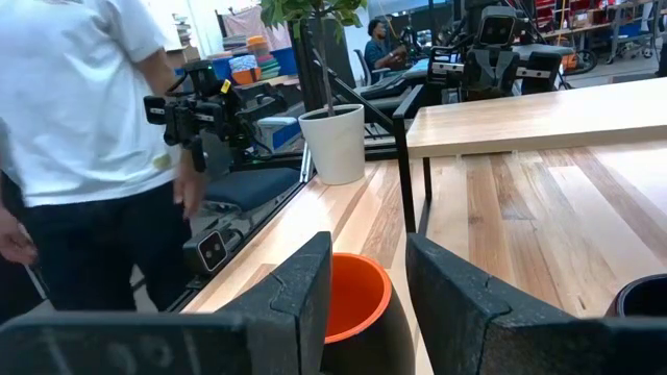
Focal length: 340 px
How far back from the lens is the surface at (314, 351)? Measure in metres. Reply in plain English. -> Roughly 0.080m from the viewpoint.
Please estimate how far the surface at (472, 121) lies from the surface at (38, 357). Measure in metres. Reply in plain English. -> About 0.406m.
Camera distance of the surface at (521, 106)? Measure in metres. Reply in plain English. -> It's about 0.400m away.
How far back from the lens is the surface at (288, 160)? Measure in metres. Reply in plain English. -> Its depth is about 0.862m.
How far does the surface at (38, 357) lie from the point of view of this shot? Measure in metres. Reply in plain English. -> Looks like 0.036m.
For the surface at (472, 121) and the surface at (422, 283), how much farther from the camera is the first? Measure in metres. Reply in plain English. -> The surface at (472, 121) is farther by 0.296m.
